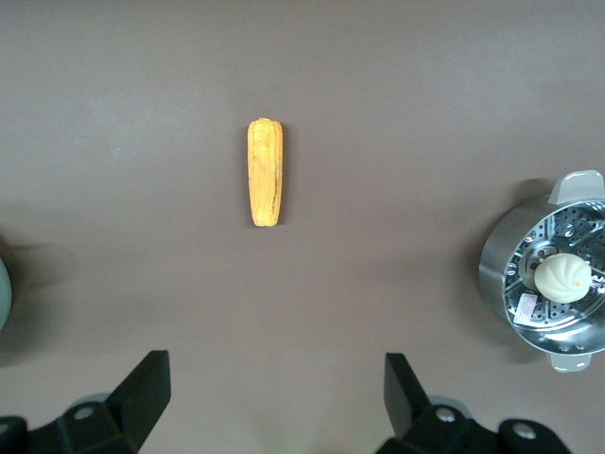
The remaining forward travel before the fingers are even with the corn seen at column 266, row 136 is 0.362 metres.
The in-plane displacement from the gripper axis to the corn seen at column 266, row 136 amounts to 0.040 metres to the left and 0.146 metres up.
